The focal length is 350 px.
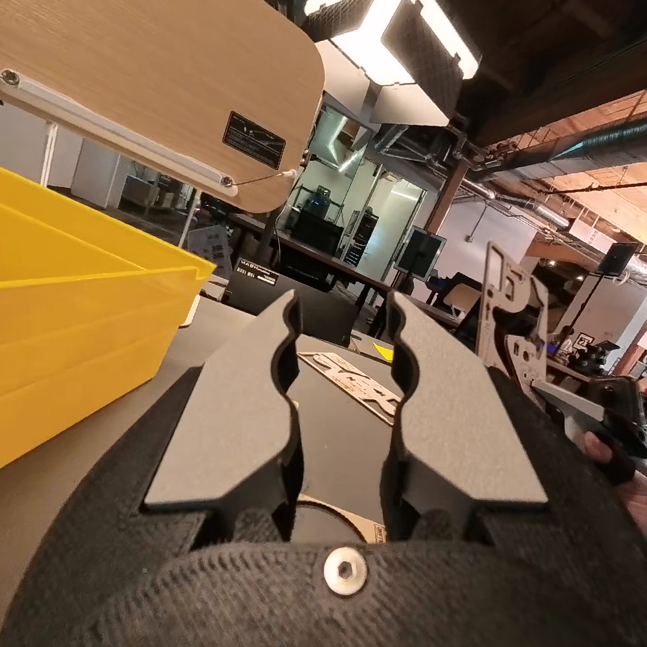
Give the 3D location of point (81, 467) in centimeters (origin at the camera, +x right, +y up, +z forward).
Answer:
(-12.2, -7.4, 19.0)

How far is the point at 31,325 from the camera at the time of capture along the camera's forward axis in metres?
0.140

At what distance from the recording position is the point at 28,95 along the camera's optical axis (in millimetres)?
346

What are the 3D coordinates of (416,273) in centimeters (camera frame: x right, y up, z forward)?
(64.4, 33.2, 233.5)

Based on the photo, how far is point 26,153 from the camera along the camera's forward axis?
3.837 meters

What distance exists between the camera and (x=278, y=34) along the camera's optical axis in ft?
1.455

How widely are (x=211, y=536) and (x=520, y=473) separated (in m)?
0.057

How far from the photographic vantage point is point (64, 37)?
364 mm

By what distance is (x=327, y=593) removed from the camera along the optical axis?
0.155 ft

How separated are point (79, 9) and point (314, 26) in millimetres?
371

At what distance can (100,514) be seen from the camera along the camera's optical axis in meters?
0.063

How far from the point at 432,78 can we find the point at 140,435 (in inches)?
24.97

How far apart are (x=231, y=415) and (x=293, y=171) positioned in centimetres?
43.2

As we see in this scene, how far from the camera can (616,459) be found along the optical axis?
0.904 feet

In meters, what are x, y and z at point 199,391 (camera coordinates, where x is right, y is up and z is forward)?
(-0.029, -0.017, 0.088)

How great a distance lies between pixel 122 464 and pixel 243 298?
60.6cm

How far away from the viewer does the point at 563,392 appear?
27.0cm

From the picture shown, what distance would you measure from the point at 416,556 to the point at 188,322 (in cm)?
40.9
